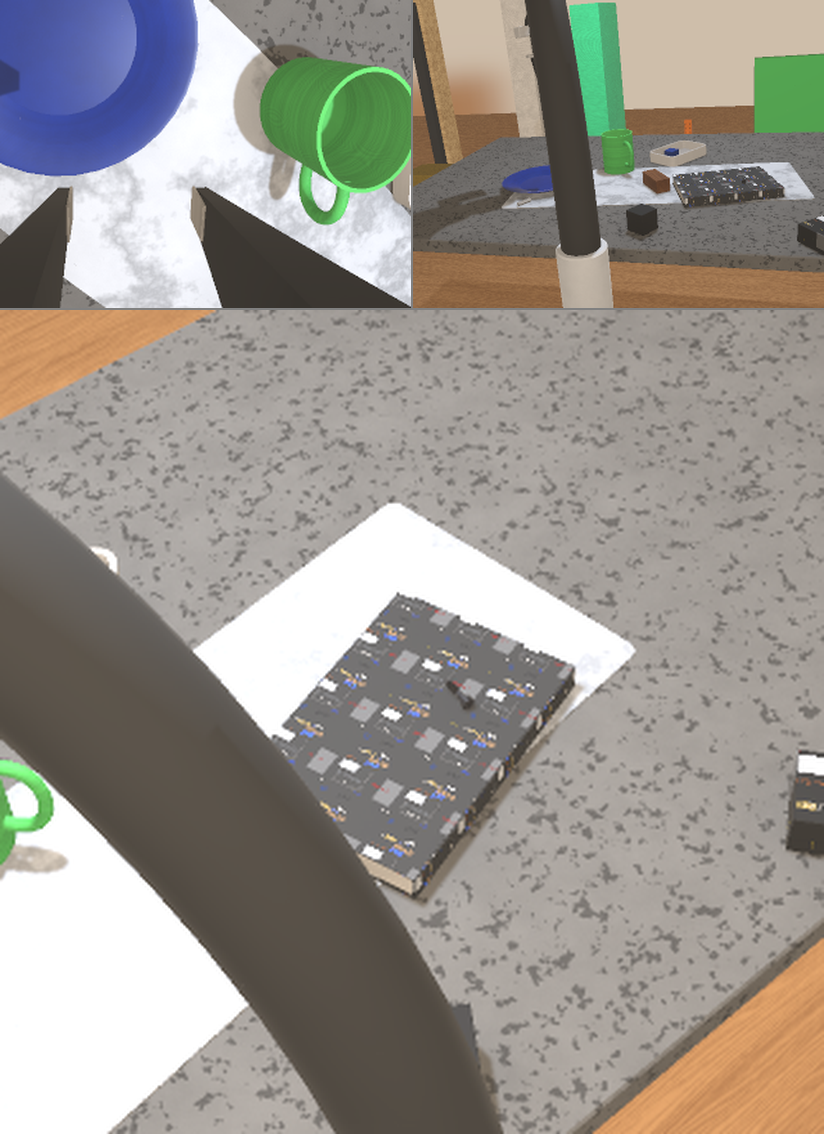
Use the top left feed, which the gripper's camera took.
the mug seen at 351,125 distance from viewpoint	39.0 cm.
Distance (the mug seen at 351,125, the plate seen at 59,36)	24.3 cm.
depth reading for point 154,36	34.3 cm.
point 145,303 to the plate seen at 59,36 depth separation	7.7 cm.
